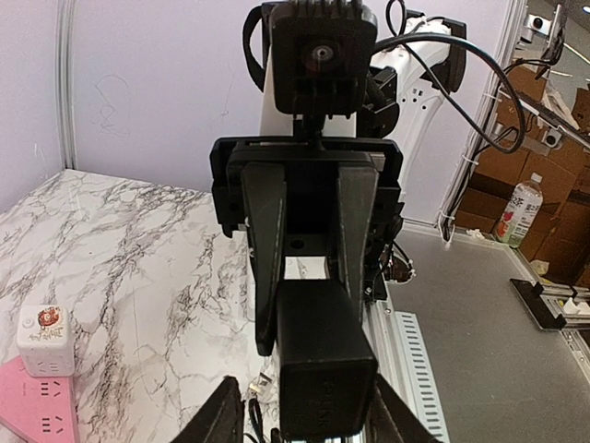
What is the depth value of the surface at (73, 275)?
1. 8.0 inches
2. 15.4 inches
2.
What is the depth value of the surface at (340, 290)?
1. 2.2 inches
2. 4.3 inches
2.
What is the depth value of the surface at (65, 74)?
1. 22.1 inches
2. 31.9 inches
1.
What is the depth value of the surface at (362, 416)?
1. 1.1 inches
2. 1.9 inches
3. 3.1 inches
3.
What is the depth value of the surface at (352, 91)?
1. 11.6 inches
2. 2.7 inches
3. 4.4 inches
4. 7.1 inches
3.
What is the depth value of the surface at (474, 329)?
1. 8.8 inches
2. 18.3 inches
2.
